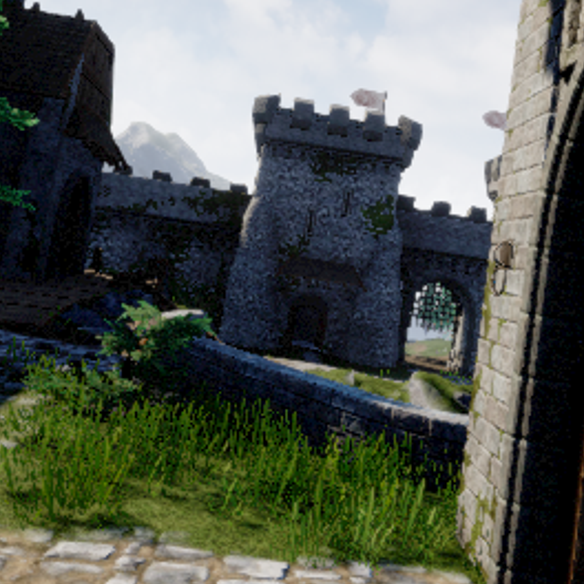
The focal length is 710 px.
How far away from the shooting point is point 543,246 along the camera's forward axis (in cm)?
412

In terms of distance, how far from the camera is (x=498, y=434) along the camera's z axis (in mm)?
5046

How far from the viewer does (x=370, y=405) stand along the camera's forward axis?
7.50 meters

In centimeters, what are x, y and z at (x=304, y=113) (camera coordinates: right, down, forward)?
(92, -1249, 4744)

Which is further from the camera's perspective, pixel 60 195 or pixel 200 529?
pixel 60 195

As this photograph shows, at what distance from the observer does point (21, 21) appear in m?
23.8

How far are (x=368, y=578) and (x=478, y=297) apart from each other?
50.0 meters

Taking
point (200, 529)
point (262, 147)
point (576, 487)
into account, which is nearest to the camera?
point (576, 487)

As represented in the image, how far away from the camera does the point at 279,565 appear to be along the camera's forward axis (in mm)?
4922

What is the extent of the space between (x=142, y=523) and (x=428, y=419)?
3016mm

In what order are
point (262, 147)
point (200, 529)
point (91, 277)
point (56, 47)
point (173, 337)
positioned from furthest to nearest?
point (262, 147)
point (91, 277)
point (56, 47)
point (173, 337)
point (200, 529)

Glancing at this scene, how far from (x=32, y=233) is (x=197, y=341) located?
14.8m

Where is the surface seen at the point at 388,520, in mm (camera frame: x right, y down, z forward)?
(796, 1777, 5987)

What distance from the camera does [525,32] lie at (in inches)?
212

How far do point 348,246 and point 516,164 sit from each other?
43978mm

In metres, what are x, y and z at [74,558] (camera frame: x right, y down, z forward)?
(-1.30, 1.56, 4.69)

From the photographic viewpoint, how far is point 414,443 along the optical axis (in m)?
7.21

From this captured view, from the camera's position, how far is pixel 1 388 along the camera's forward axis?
8600 mm

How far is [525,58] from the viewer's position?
5313mm

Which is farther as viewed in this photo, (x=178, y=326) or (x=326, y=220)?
(x=326, y=220)

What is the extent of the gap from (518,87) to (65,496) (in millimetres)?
4516

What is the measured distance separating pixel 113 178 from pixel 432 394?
118 ft

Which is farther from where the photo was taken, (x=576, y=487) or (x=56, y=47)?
(x=56, y=47)
